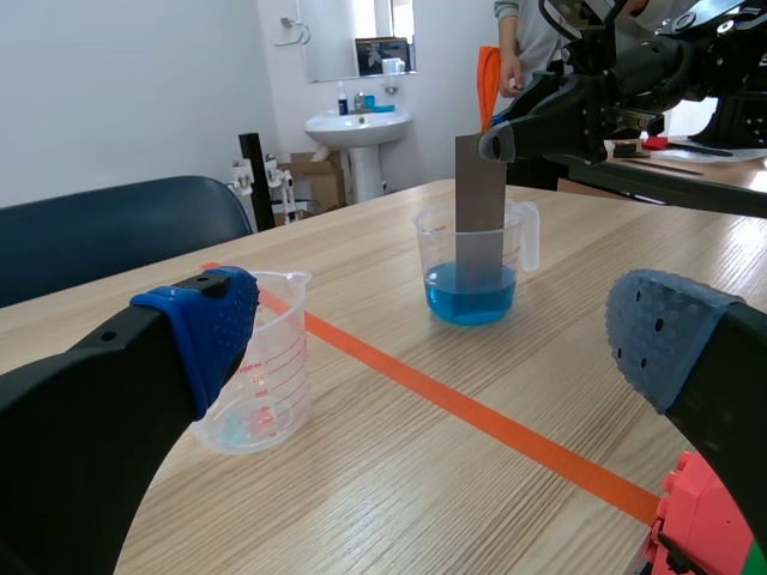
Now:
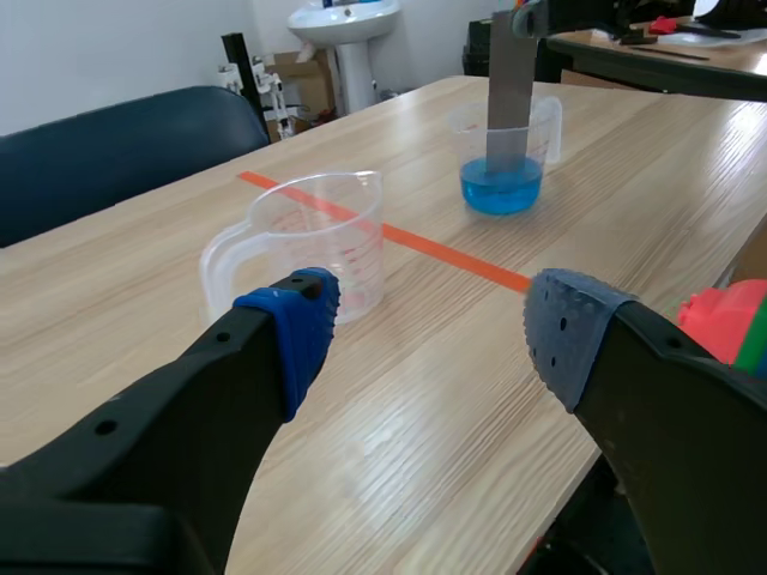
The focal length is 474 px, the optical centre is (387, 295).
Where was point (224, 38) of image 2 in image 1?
[241, 137]
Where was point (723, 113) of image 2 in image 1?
[719, 226]
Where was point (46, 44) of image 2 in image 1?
[72, 135]
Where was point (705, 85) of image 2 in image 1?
[699, 198]
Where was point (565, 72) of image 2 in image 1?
[561, 180]
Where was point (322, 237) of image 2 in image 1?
hidden
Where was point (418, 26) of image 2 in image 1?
[428, 135]
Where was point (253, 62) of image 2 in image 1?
[266, 159]
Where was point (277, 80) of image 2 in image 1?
[288, 177]
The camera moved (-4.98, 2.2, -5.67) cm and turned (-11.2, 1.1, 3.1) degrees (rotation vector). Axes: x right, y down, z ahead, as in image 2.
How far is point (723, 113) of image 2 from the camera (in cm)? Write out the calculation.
Same point in image 1: (719, 226)
Lens distortion: small
Corrected for the turn = (719, 226) rotated by (11.2, -1.1, -3.1) degrees = (716, 110)
Shift in x = 716 − 723 = -7 px, too small to triangulate
Estimated depth ≈ 61.6 cm
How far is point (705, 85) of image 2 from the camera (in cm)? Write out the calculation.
Same point in image 1: (699, 198)
Lens distortion: small
Corrected for the turn = (699, 198) rotated by (11.2, -1.1, -3.1) degrees = (697, 80)
Shift in x = 697 − 705 = -8 px, too small to triangulate
Estimated depth ≈ 74.6 cm
